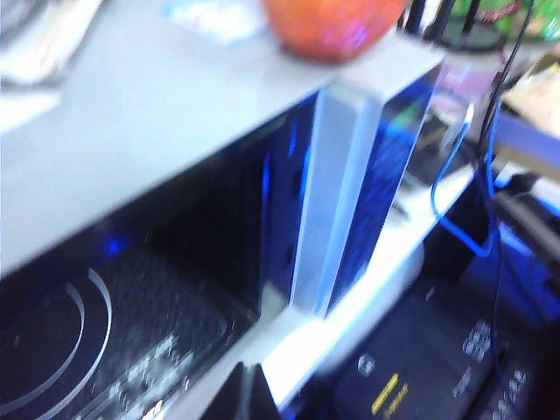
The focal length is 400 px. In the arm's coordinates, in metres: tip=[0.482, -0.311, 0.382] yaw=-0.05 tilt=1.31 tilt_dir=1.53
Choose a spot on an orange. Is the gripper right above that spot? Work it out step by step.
Orange: at (331, 24)
Spot straight below the gripper: (250, 385)
Gap right in the picture ≈ 0.027 m
Gap up in the picture ≈ 0.151 m
Picture right, in the arm's axes = (cos(yaw), sin(yaw)) = (cos(-0.05), sin(-0.05)) = (0.999, -0.050)
Picture up, in the arm's axes = (-sin(yaw), cos(yaw)) = (0.050, 0.999)
Move = gap right × picture right + gap up × picture up = 0.027 × (0.999, -0.050) + 0.151 × (0.050, 0.999) = (0.035, 0.149) m
Target = tip + move = (0.482, -0.311) + (0.035, 0.149) = (0.517, -0.162) m
Length of the move = √(0.035² + 0.149²) = 0.153 m
Lined up (within 0.02 m)? 0.153 ≥ 0.02, so no
